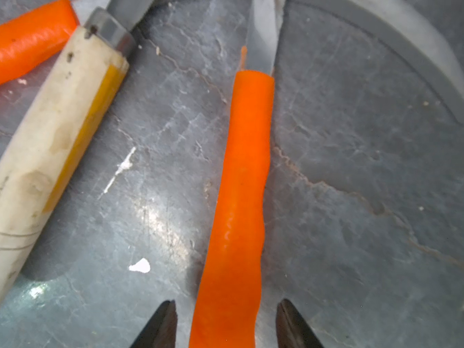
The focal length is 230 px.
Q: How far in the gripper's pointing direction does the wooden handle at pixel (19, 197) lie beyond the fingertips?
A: 12 millimetres
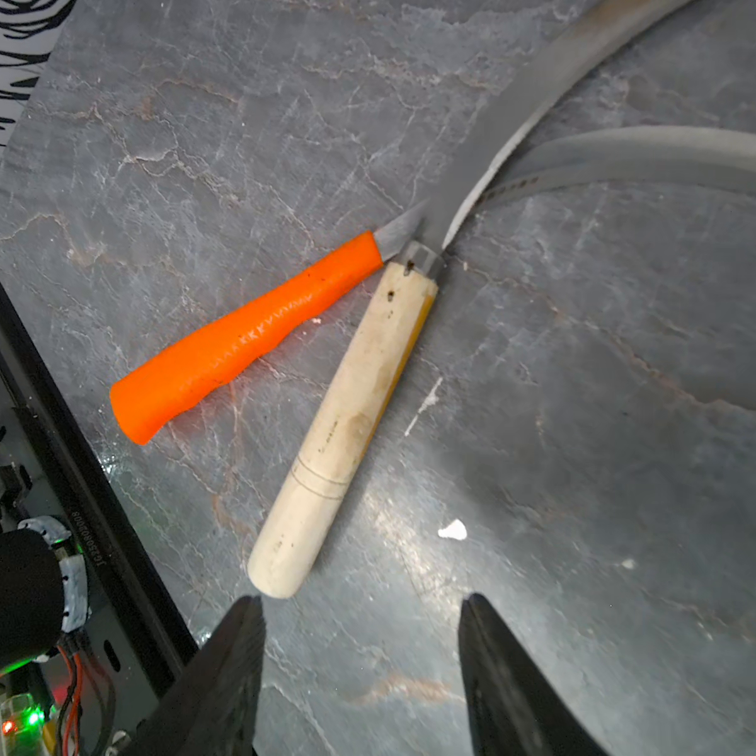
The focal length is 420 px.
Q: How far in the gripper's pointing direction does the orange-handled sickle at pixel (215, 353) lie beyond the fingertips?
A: 109 millimetres
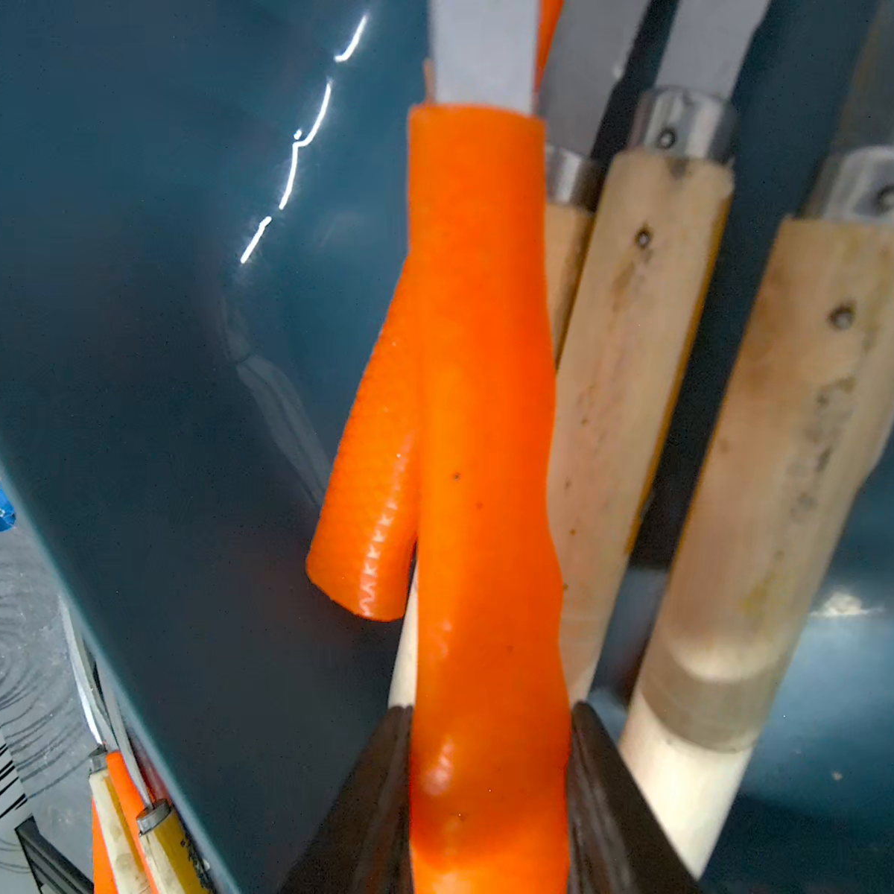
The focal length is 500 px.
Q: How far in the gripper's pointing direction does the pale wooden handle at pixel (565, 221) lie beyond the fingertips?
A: 30 millimetres
